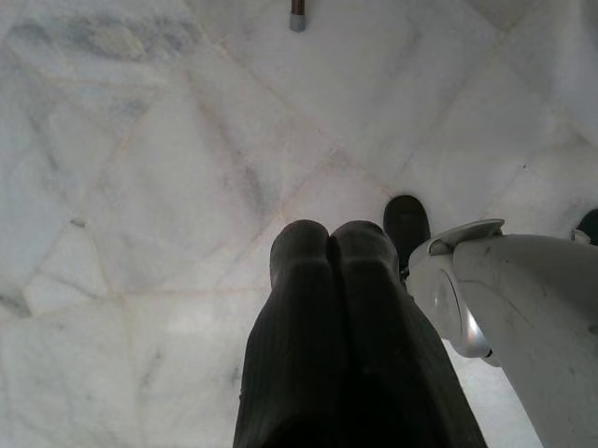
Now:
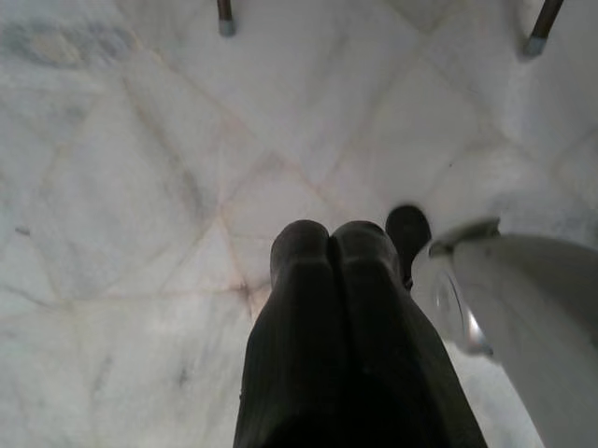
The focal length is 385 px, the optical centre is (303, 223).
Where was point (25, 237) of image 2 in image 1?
[80, 229]
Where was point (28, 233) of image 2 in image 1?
[83, 225]
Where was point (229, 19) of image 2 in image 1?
[301, 14]
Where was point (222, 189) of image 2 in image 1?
[285, 185]
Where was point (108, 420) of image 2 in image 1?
[156, 416]
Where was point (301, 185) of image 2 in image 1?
[367, 183]
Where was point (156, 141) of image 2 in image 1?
[218, 135]
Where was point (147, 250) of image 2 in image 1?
[203, 246]
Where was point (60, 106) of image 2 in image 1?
[122, 99]
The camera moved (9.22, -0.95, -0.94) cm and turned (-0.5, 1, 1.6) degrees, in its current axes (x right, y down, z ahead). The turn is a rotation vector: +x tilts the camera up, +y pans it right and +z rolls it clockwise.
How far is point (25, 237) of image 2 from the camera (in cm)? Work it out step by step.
Same point in image 1: (80, 229)
Lens distortion: small
With the camera's turn undone = (80, 229) rotated by (0.5, -1, -1.6) degrees = (71, 232)
Parallax in x = 71 - 25 = 46 px
Pixels from centre = 71 - 303 = -232 px
Depth = (focal length * move right - pixels from centre * move ahead) / parallax = (385 * 9.22 - (-232) * (-0.94)) / 46 = (3549.7 - 218.08) / 46 = 3331.62 / 46 = 72.4 cm
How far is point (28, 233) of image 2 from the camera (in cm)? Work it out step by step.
Same point in image 1: (83, 225)
Lens distortion: small
With the camera's turn undone = (83, 225) rotated by (0.5, -1, -1.6) degrees = (74, 228)
Parallax in x = 74 - 28 = 46 px
Pixels from centre = 74 - 303 = -229 px
Depth = (focal length * move right - pixels from centre * move ahead) / parallax = (385 * 9.22 - (-229) * (-0.94)) / 46 = (3549.7 - 215.26) / 46 = 3334.44 / 46 = 72.5 cm
